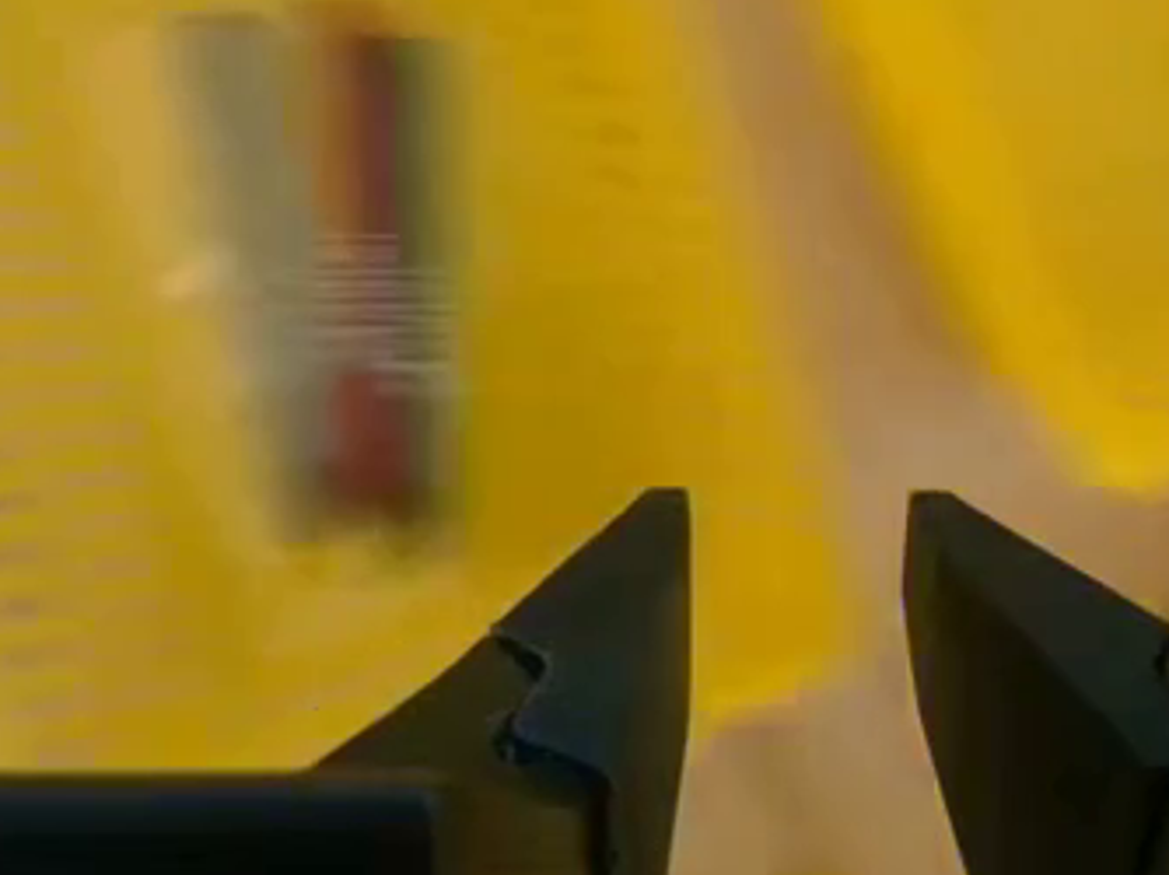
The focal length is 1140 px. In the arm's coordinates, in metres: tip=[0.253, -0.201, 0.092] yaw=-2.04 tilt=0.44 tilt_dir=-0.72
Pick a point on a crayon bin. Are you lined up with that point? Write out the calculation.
Crayon bin: pixel (117, 260)
Spot straight below the gripper: (703, 480)
Error right in the image ~ -0.098 m
Error up in the image ~ 0.037 m
Image right, in the arm's axes = (cos(yaw), sin(yaw)) = (cos(-2.04), sin(-2.04)) = (-0.452, -0.892)
Image up, in the arm's axes = (-sin(yaw), cos(yaw)) = (0.892, -0.452)
Move = error right * image right + error up * image up = -0.098 * (-0.452, -0.892) + 0.037 * (0.892, -0.452) = (0.077, 0.071) m
Goal = tip + move = (0.253, -0.201) + (0.077, 0.071) = (0.330, -0.130) m
Length of the move = sqrt(0.077**2 + 0.071**2) = 0.105 m
Lined up (within 0.02 m)? 0.105 >= 0.02, so no
